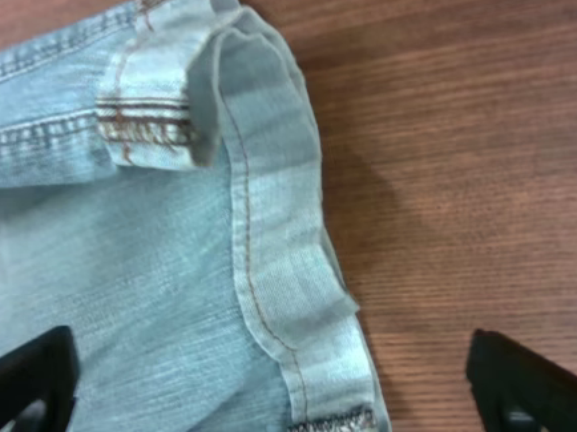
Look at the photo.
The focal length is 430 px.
fingers -> the denim: lateral, vertical, depth, in meters? Positive means right and down and forward.

[-0.077, -0.007, 0.088]

